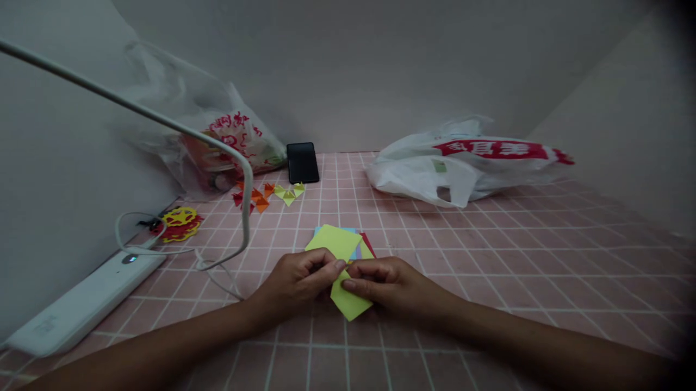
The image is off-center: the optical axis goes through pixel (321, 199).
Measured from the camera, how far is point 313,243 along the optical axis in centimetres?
28.5

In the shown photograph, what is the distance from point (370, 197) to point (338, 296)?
0.849ft

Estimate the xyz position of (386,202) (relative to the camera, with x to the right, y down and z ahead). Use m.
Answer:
(0.140, 0.009, 0.366)

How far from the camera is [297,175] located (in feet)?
1.419

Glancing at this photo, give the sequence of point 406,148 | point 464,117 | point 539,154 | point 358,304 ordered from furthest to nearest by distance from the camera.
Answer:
point 464,117 > point 406,148 > point 539,154 > point 358,304

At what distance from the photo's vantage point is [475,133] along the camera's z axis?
1.446 ft

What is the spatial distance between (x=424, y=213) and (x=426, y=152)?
0.176m

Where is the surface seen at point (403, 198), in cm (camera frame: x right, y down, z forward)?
(18.2, -0.3, 37.5)

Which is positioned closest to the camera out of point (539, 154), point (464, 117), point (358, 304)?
point (358, 304)

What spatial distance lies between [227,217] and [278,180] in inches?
6.65

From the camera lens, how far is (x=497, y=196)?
0.362m

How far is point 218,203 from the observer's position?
1.295 ft

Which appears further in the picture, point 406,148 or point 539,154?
point 406,148

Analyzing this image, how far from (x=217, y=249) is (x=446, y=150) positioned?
0.511m

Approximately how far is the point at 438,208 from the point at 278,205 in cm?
33.4

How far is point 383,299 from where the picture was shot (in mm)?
170

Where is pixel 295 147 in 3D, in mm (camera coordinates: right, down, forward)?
(-73, -194, 476)

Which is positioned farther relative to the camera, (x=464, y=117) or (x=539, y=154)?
(x=464, y=117)

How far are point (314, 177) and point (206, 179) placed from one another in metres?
0.244

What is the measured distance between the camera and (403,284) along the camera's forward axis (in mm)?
174

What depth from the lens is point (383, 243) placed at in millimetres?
287

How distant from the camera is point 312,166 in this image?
446 mm

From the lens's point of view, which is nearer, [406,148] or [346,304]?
[346,304]
